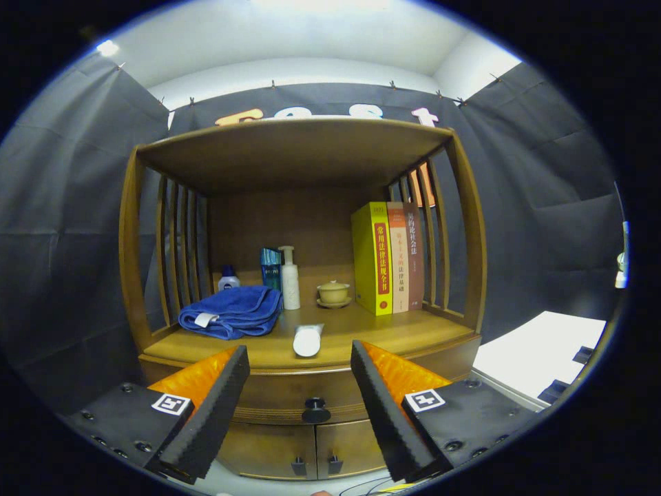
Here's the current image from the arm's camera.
[INFO] the folded blue towel at x=231, y=311 camera range: 34.7 centimetres
[INFO] camera depth of the surface at x=257, y=167: 43.2 centimetres
[INFO] the countertop at x=377, y=334 depth beyond the white tube at x=308, y=340: 7.4 centimetres
[INFO] distance camera to the dark round knob at x=316, y=411: 21.0 centimetres
